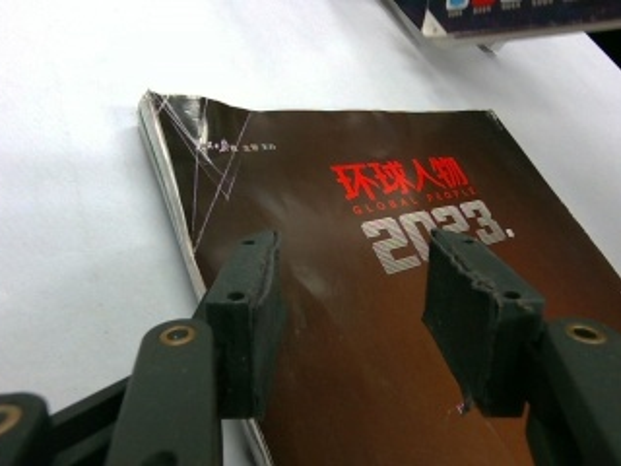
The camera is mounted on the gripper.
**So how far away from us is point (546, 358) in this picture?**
6.5 centimetres

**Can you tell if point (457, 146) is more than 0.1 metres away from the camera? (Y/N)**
Y

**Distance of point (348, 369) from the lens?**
12.5 centimetres

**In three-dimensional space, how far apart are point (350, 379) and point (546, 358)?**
6.8 centimetres

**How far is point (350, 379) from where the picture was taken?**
12.3 centimetres

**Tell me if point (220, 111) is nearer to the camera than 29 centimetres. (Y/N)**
Y

